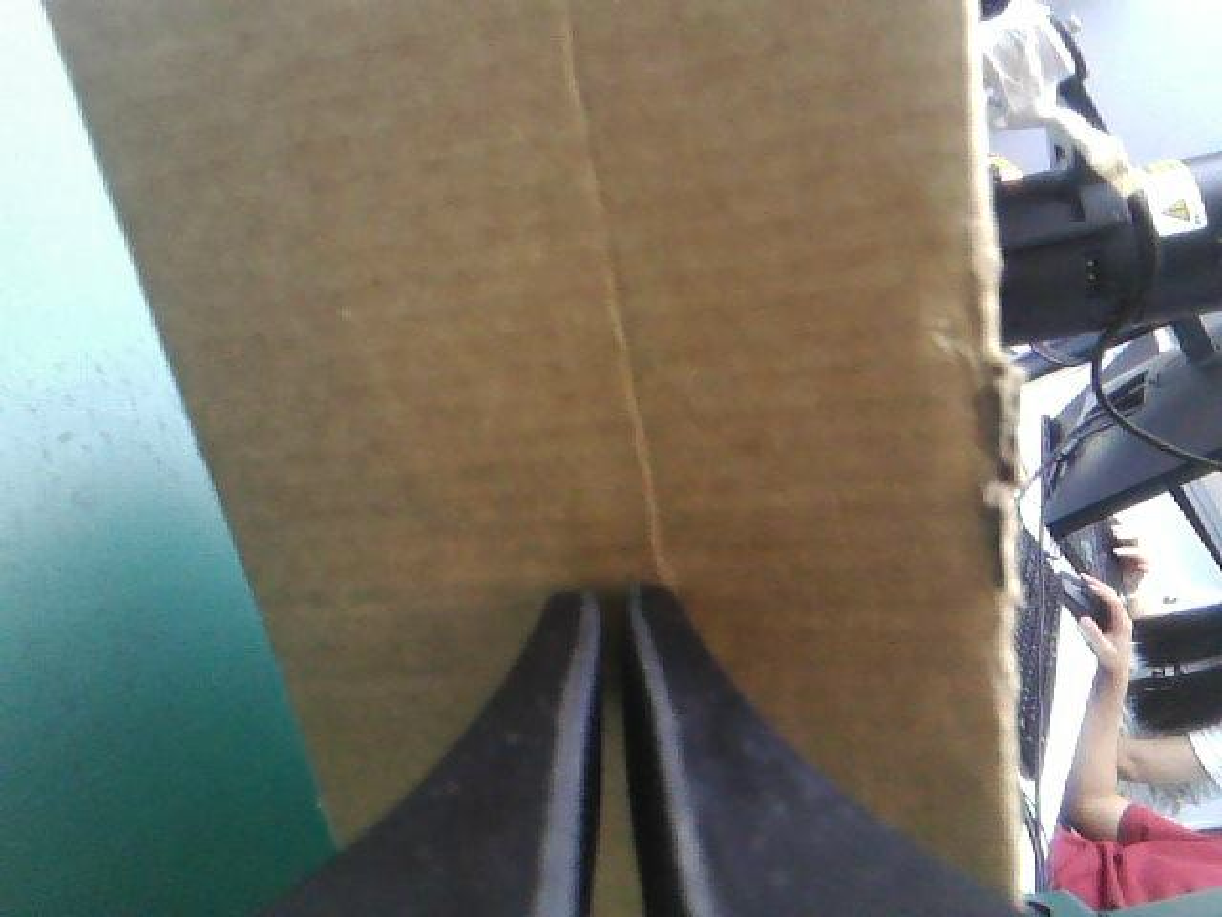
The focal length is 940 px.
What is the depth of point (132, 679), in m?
0.336
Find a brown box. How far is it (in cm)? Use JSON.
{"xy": [575, 287], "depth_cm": 10.8}
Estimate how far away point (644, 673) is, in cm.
9.4
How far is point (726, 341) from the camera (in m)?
0.107
